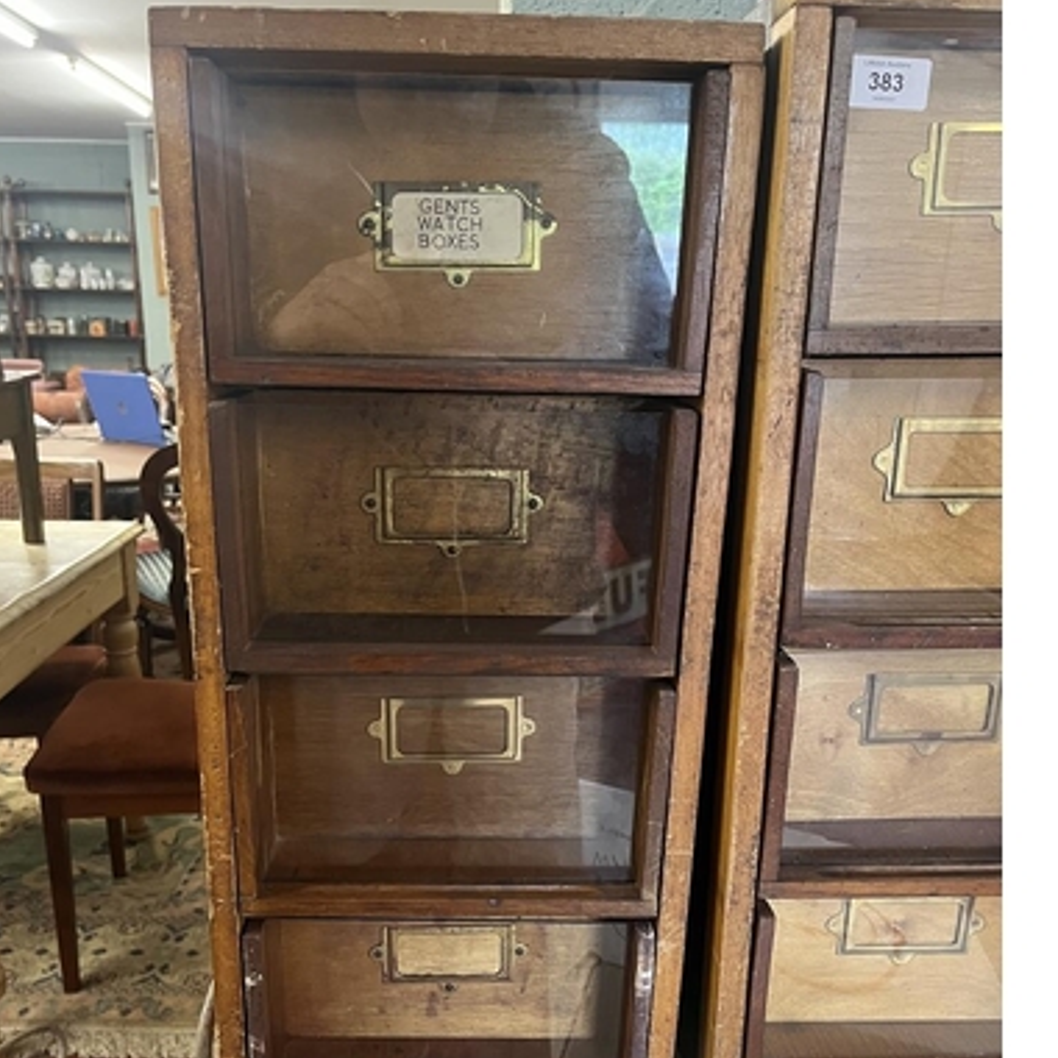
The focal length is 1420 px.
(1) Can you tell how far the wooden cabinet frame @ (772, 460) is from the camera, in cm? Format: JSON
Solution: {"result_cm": 72}
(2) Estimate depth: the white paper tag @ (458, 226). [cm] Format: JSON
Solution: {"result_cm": 73}
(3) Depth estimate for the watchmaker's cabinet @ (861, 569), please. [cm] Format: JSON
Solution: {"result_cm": 77}
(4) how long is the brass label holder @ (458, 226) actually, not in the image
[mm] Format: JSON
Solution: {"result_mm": 102}
